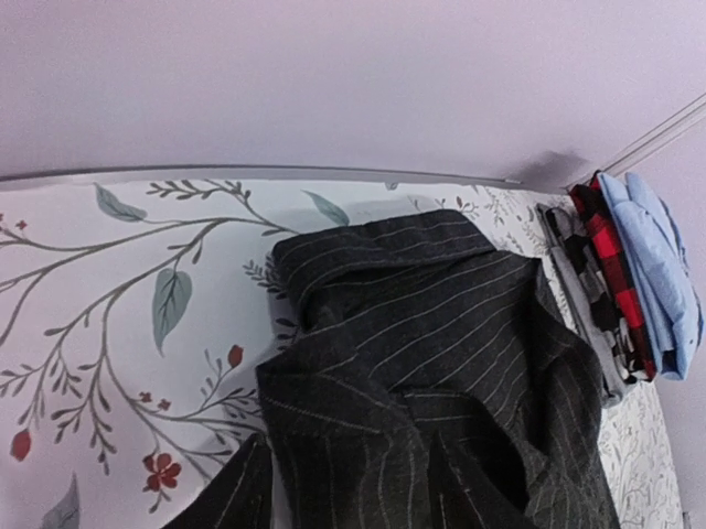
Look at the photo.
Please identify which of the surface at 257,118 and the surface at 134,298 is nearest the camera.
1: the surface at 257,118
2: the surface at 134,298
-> 2: the surface at 134,298
